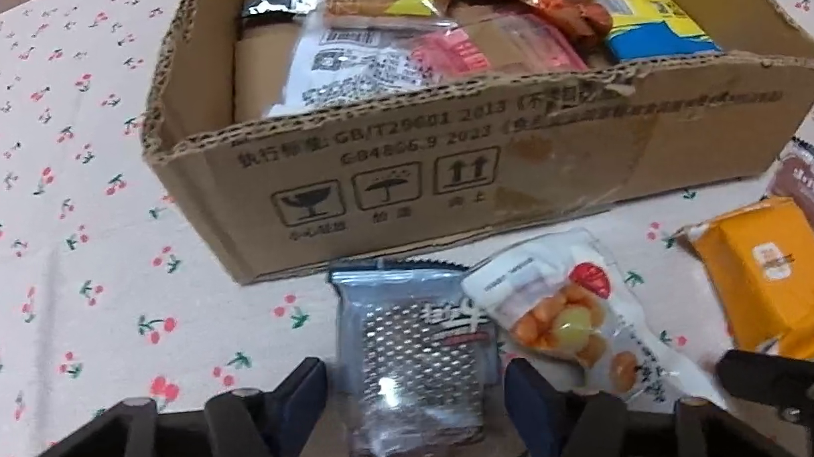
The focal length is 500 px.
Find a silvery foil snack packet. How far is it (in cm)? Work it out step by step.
Position in the image: (417, 364)
Edges: (338, 369), (495, 356)
Apparent size = sqrt((495 - 338)^2 + (369 - 356)^2) = 158 px
Real size: about 4.7 cm
Distance = focal length * real size / apparent size = 500 * 4.7 / 158 = 14.9 cm
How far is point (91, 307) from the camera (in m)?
0.176
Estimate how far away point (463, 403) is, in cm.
13.9
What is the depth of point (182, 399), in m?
0.159
